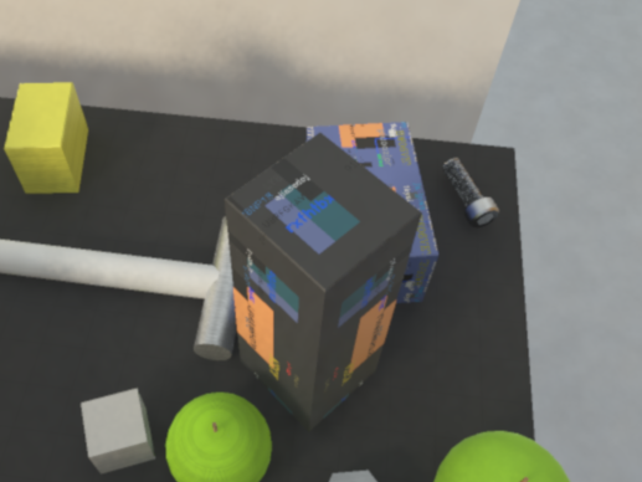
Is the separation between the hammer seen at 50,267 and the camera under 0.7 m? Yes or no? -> Yes.
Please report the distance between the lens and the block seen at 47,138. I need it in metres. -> 0.528
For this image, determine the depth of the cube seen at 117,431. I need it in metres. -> 0.428
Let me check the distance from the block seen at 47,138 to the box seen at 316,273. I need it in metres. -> 0.308
